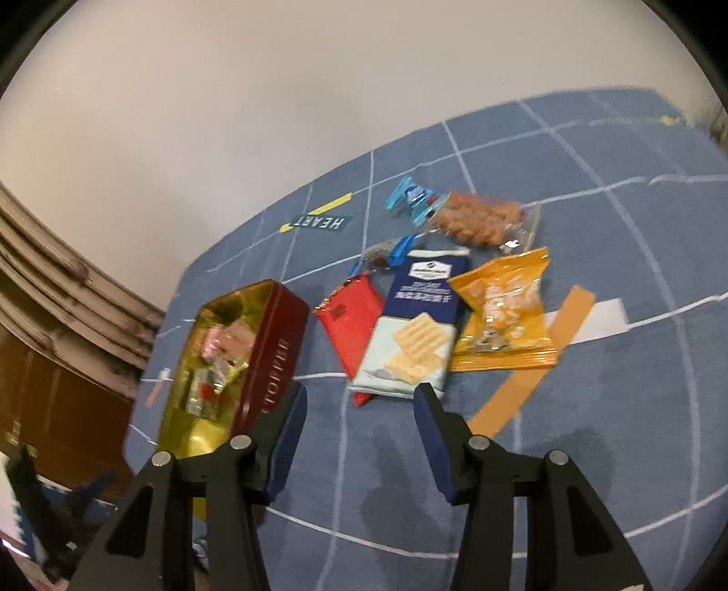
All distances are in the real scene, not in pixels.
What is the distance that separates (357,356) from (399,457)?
0.258ft

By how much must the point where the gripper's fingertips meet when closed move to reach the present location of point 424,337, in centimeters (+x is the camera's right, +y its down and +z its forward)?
(3.9, -2.2, 4.0)

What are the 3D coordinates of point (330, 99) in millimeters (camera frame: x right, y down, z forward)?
(-43, -324, 328)

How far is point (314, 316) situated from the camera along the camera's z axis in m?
0.27

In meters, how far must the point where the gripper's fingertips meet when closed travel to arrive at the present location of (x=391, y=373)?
0.04

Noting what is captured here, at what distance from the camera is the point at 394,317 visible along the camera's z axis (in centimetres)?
18.6

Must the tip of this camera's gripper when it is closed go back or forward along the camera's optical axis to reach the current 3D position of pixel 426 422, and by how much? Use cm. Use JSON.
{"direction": "back", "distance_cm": 3.8}

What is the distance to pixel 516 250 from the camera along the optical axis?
0.18 meters

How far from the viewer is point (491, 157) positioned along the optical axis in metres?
0.25

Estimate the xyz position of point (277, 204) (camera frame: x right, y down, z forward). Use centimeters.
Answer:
(-15.8, -21.4, 50.0)

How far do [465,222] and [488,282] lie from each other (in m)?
0.07

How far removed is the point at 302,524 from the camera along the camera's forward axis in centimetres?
16.6

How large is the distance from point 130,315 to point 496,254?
4.290ft

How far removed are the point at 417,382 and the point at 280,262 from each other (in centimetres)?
28.1

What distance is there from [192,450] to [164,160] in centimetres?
54.8

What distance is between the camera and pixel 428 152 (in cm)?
31.2

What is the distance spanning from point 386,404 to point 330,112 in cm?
41.2

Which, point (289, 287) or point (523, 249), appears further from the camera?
point (289, 287)

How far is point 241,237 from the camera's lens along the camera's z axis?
52.7cm

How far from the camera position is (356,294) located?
236 mm

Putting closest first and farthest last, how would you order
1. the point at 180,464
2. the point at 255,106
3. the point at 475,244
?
the point at 180,464 → the point at 475,244 → the point at 255,106

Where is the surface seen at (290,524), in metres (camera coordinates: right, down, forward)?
(-0.054, 0.166, 0.171)

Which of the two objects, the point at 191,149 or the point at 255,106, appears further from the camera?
the point at 191,149

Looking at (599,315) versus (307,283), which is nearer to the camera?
(599,315)

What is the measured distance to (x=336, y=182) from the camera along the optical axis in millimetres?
408

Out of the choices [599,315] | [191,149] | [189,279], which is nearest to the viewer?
[599,315]

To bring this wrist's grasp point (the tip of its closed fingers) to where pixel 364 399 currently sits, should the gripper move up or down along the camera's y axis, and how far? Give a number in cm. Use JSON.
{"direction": "down", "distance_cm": 2.3}
